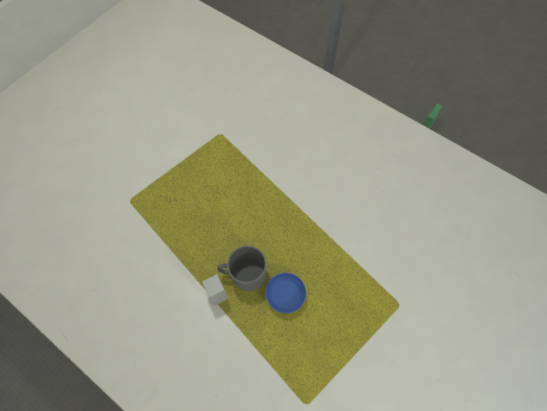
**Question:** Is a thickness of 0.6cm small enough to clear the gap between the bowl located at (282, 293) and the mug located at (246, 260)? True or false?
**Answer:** true

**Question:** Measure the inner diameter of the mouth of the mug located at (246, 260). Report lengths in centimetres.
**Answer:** 8.2

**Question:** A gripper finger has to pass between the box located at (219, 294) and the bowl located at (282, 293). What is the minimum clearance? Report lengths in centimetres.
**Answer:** 9.0

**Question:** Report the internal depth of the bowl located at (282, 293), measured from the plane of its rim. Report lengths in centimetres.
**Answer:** 2.3

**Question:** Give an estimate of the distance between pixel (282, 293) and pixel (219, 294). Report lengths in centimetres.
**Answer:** 15.8

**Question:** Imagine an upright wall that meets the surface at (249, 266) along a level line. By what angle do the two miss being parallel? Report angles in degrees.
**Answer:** 90

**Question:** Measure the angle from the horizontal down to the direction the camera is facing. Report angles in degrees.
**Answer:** 65

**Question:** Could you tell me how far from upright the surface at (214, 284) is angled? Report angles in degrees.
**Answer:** 90

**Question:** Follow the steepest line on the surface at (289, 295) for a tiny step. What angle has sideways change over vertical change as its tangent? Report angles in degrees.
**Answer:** 90

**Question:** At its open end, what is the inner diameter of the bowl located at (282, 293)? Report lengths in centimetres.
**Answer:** 9.2

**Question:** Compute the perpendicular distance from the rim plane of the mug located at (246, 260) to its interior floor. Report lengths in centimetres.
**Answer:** 8.2

